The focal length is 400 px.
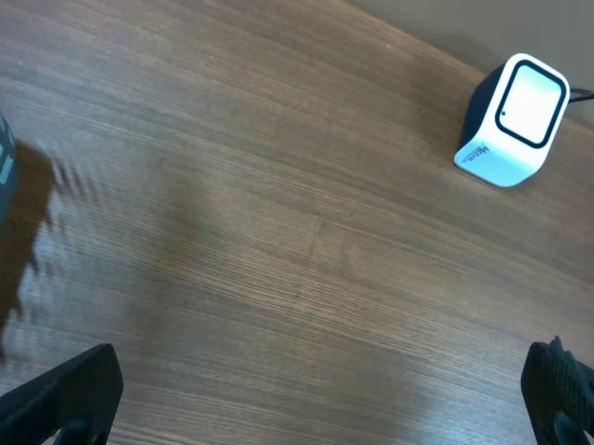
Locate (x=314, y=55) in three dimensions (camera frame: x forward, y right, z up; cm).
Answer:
(46.0, 2.1, 19.3)

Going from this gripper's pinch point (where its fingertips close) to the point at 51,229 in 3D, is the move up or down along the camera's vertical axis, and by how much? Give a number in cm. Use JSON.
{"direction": "up", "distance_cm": 2.8}

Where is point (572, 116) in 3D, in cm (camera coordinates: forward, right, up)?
(54.6, 39.5, 15.2)

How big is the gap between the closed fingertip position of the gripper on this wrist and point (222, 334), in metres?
0.282

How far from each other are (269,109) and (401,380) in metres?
0.308

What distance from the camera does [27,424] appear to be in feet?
0.229

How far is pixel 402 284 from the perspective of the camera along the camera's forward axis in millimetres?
414

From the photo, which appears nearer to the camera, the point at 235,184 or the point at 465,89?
the point at 235,184

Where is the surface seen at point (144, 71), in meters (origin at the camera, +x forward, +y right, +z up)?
(0.406, -0.150, 0.150)

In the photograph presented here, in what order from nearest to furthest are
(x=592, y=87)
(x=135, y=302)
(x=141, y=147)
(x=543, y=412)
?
(x=543, y=412) < (x=135, y=302) < (x=141, y=147) < (x=592, y=87)

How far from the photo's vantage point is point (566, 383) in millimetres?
75

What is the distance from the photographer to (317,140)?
0.433 metres

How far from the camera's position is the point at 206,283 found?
0.368 metres

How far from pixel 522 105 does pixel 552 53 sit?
120 millimetres

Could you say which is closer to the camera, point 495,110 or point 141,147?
point 141,147

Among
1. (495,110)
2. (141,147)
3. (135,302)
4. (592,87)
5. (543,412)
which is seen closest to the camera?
(543,412)

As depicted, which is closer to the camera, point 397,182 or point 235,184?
point 235,184

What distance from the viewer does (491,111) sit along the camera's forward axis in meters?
0.419

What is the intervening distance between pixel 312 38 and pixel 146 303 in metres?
0.338

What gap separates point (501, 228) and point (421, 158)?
0.422 ft

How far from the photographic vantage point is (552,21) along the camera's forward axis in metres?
0.438

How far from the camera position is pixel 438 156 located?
18.41 inches

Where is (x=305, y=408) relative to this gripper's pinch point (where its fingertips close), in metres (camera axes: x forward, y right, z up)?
(0.266, 0.002, -0.134)

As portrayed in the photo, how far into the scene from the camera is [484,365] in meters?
0.414

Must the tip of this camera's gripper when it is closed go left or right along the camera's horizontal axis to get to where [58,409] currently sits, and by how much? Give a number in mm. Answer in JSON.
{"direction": "left", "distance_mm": 49}

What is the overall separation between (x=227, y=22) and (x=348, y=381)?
39.5 cm

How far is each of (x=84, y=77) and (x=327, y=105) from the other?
24.1 cm
